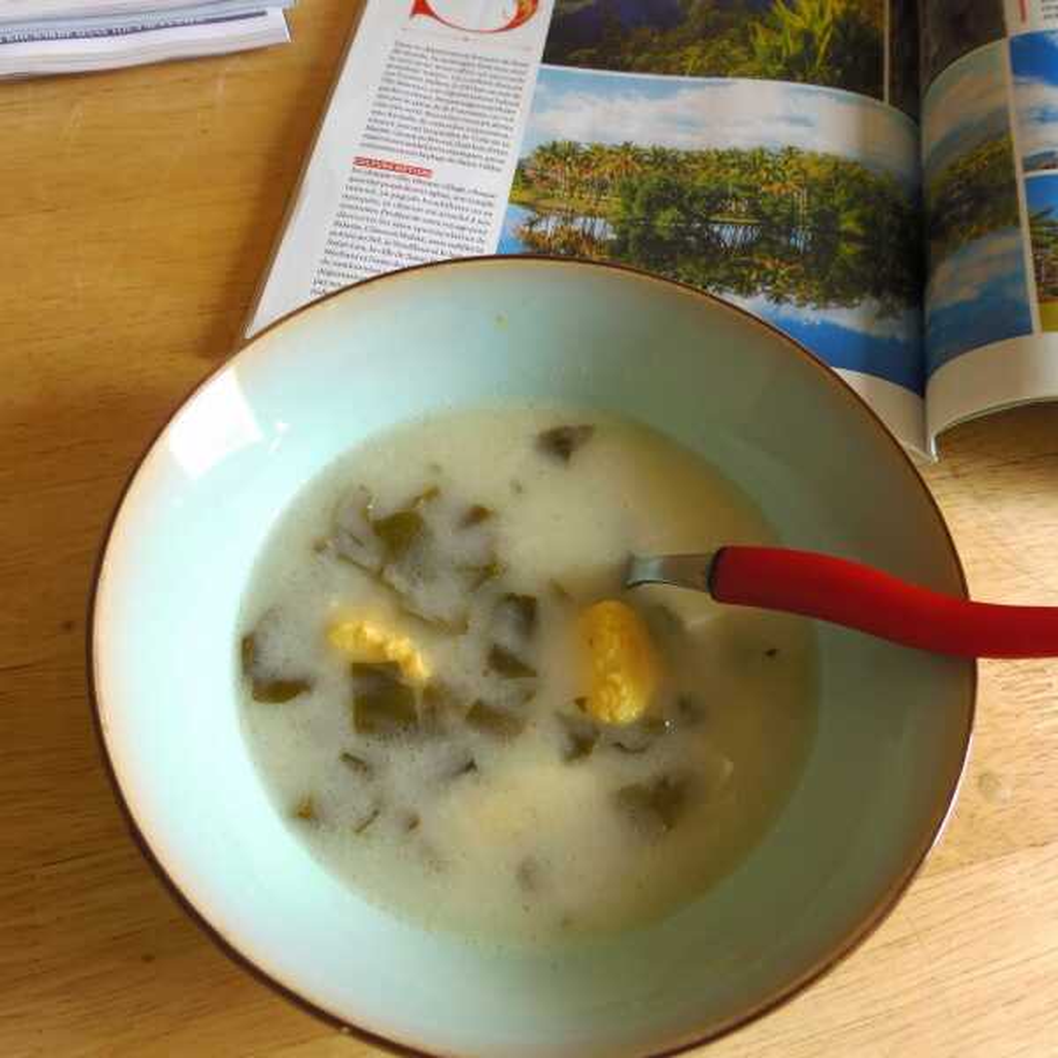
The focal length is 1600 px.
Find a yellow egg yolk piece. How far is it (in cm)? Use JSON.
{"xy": [618, 662], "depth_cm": 40.1}
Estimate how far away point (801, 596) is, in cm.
37.9
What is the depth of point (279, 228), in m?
0.48
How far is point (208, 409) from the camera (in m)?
0.39
